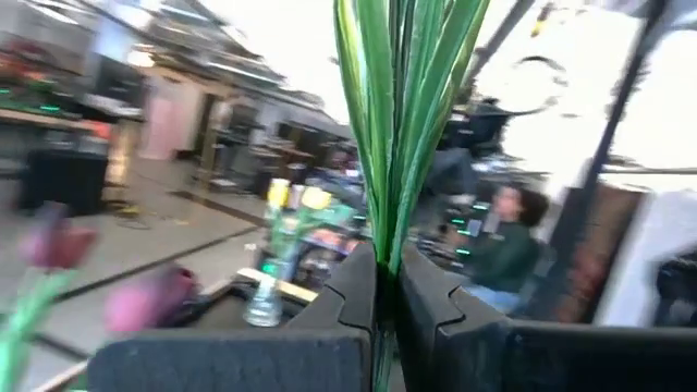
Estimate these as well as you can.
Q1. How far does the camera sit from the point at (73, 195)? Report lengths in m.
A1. Roughly 3.209 meters.

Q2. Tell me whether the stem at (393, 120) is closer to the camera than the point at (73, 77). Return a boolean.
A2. True

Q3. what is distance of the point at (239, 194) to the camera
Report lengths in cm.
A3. Around 555.8 centimeters.

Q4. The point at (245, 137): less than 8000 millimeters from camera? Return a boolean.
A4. True

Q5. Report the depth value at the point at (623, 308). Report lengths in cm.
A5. Roughly 252.9 centimeters from the viewpoint.

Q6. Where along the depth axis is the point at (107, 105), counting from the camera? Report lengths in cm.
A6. Approximately 381.8 centimeters.

